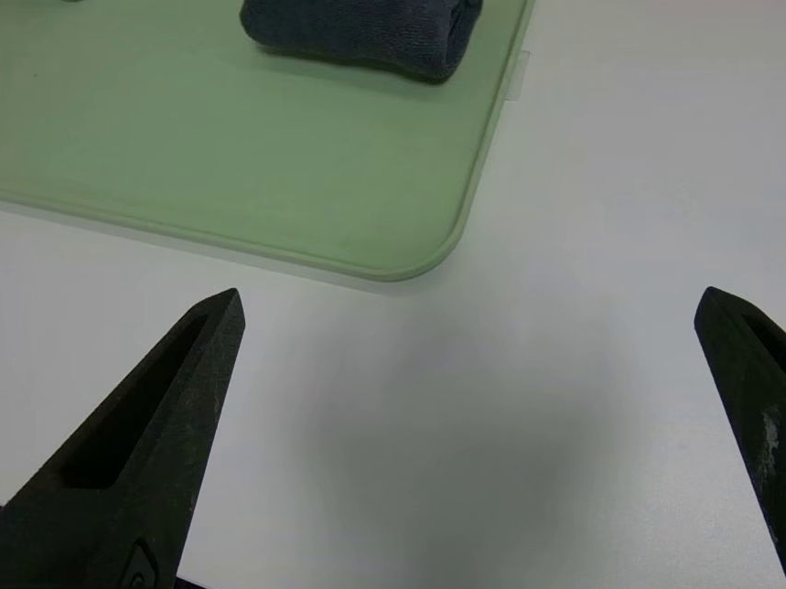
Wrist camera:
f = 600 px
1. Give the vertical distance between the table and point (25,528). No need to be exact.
180 mm
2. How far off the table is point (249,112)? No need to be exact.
0 mm
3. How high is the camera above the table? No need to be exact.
241 mm
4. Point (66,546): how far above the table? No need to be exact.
181 mm
